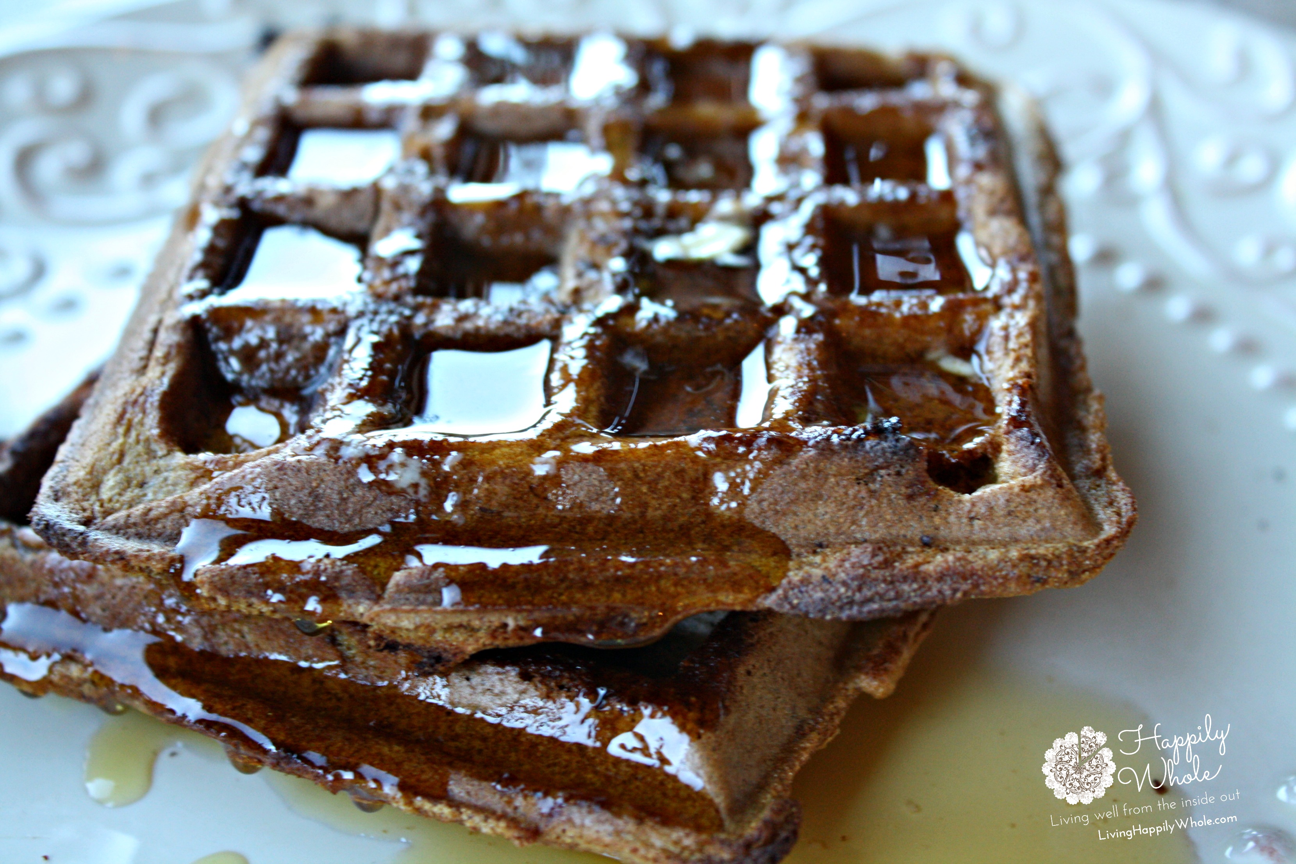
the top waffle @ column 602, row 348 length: 4.1 inches
